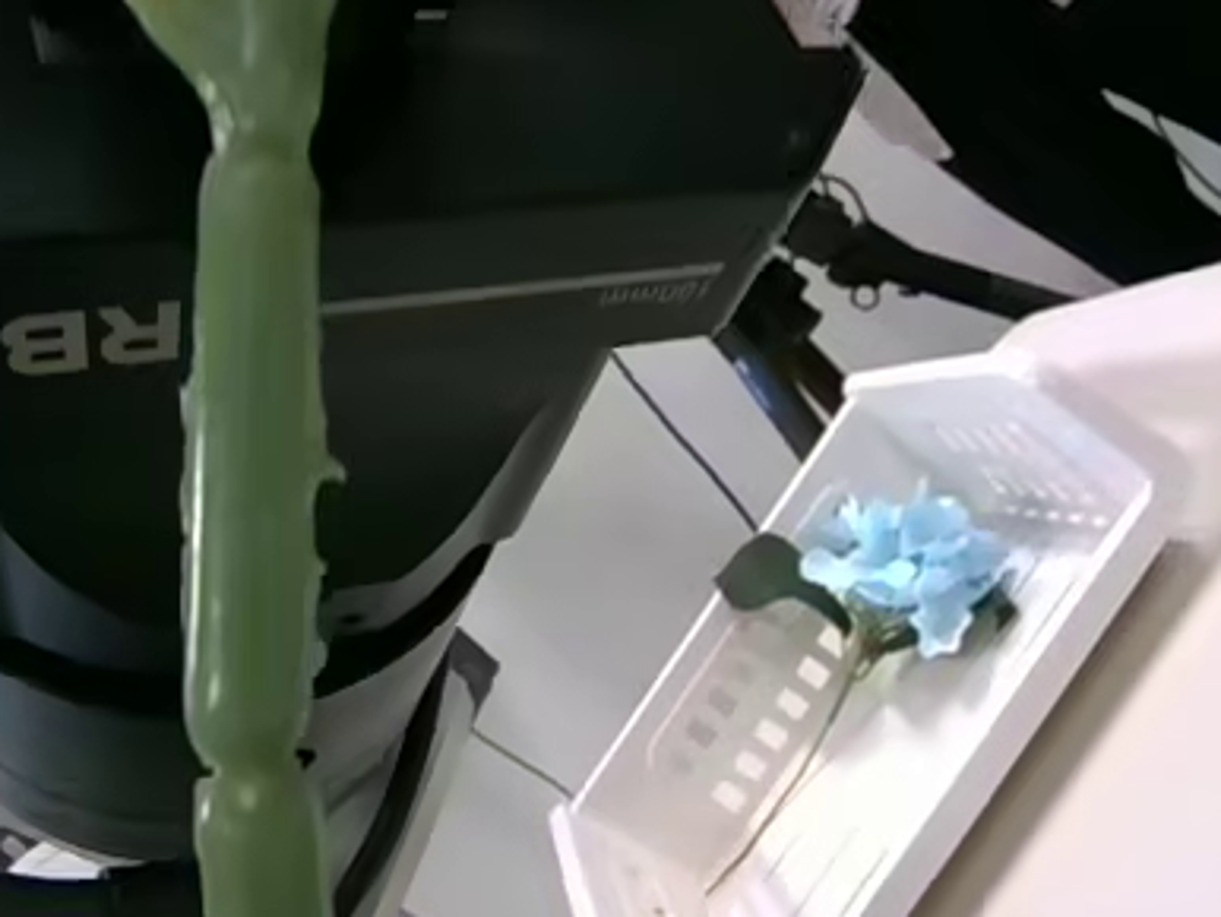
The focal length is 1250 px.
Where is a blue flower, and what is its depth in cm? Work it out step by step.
Position in the image: (931, 570)
Opposite edges: (868, 620), (952, 497)
Size in pixels = √((952 − 868)² + (620 − 497)²) = 149 px
Actual size ≈ 8.7 cm
Depth = focal length × actual size ÷ size in pixels = 1250 × 8.7 ÷ 149 = 73.0 cm
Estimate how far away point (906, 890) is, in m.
0.570
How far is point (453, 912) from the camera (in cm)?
224.6
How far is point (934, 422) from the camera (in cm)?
73.0
